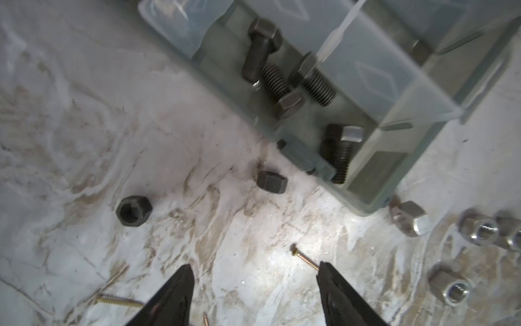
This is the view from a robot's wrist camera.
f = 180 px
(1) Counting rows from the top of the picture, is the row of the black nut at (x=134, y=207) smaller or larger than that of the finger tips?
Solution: The row number is smaller for the black nut at (x=134, y=207).
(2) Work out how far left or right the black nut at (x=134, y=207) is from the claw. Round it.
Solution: Looks like 10 cm left.
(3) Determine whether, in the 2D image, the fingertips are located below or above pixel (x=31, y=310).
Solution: The fingertips appear above pixel (x=31, y=310) in the 2D image.
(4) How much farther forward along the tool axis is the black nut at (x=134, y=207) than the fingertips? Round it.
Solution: Estimated 6 cm.
